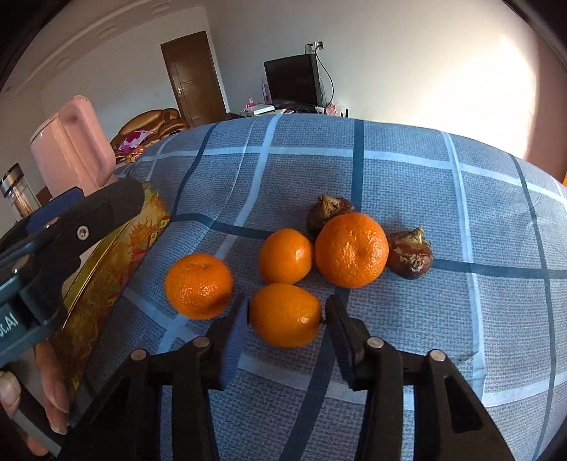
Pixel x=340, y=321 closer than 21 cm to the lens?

Yes.

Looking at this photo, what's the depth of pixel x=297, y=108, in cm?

153.9 cm.

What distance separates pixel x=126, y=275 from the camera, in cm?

17.4 cm.

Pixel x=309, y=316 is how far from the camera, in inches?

4.0 in.

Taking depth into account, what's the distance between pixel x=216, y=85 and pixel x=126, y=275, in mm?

4494 mm.

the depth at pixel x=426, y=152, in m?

0.174 m.

